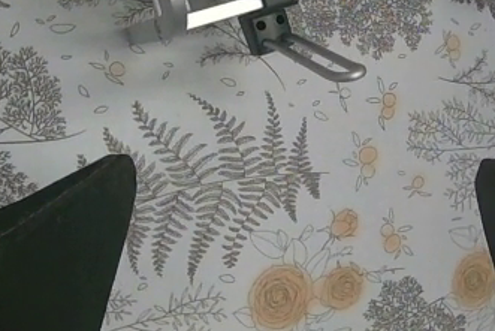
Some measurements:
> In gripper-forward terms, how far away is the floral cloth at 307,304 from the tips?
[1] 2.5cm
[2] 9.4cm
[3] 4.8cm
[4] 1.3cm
[3] 4.8cm
